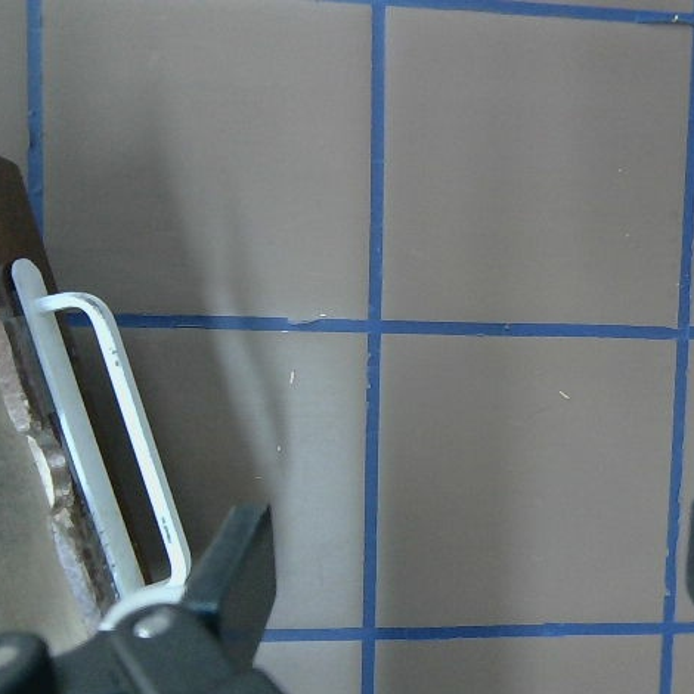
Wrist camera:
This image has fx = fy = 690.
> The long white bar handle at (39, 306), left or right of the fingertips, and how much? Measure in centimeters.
left by 20.6 cm
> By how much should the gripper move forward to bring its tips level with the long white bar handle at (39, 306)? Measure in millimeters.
181 mm
